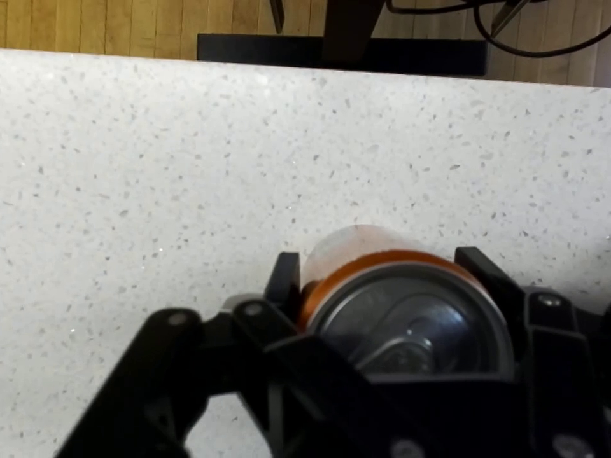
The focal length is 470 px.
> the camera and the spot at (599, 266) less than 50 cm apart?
Yes.
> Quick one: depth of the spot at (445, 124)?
21.8 cm.
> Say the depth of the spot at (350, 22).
71.0 cm.
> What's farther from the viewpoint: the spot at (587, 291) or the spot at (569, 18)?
The spot at (569, 18).
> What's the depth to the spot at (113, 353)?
22.5 cm.
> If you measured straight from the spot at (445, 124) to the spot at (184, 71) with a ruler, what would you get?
12.3 cm.
